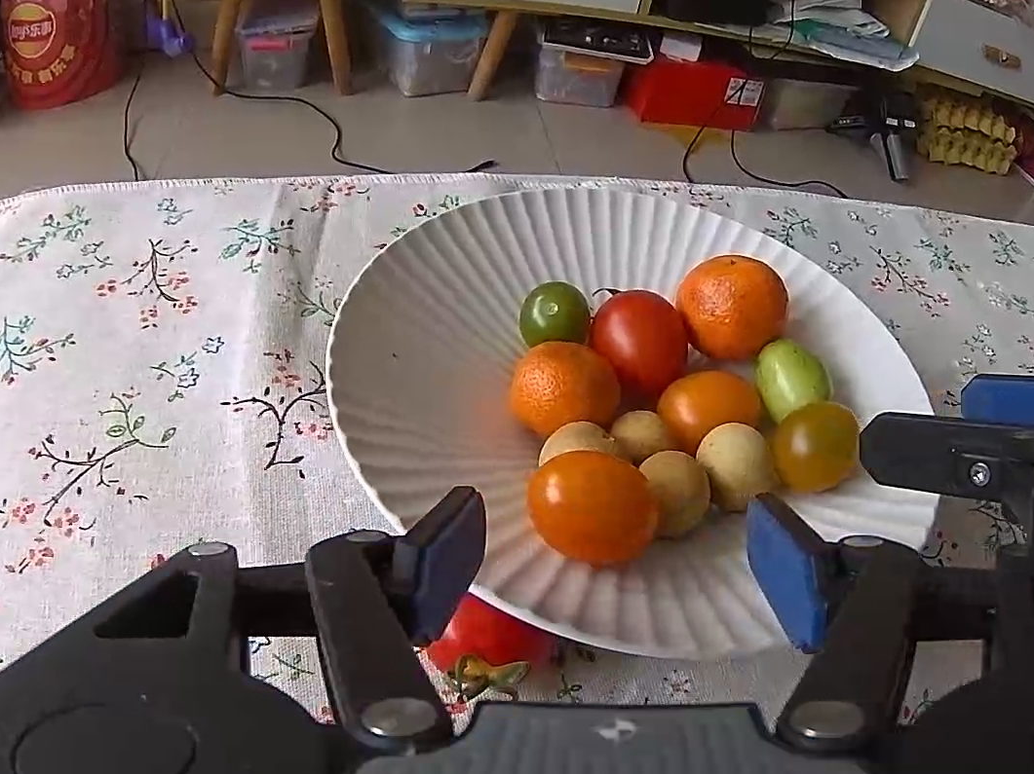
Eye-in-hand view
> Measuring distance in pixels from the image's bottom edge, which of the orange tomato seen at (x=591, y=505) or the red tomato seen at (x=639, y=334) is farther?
The red tomato
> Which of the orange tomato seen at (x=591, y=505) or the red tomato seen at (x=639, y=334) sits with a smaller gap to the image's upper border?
The red tomato
